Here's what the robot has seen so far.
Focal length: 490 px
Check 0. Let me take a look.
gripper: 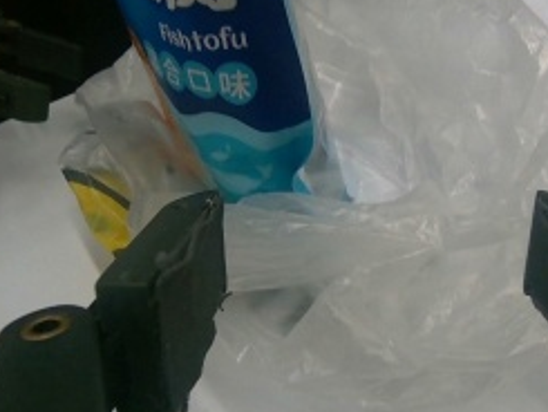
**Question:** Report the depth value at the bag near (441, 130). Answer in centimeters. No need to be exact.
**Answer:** 26

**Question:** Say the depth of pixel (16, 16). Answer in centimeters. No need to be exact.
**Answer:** 104

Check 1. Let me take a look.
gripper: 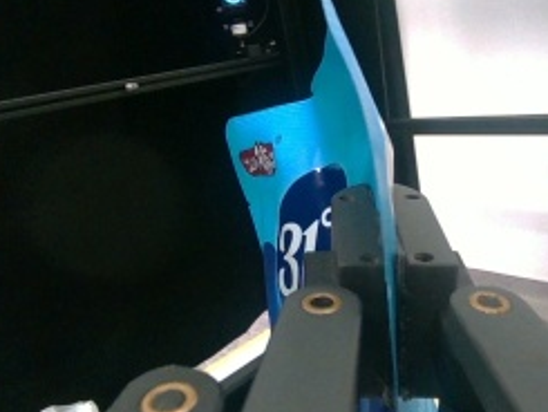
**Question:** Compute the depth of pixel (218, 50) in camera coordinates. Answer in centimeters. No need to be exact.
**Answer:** 143

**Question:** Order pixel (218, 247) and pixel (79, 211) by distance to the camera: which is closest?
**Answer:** pixel (79, 211)

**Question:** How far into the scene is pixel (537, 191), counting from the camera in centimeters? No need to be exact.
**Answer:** 158

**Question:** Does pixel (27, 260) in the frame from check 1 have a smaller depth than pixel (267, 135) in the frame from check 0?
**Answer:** No

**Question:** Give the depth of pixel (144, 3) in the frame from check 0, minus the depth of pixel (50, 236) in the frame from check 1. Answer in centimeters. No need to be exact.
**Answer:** -106

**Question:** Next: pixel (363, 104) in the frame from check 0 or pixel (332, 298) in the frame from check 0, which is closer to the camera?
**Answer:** pixel (332, 298) in the frame from check 0

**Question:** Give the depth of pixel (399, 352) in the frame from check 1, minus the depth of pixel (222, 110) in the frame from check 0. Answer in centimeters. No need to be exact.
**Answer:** -11

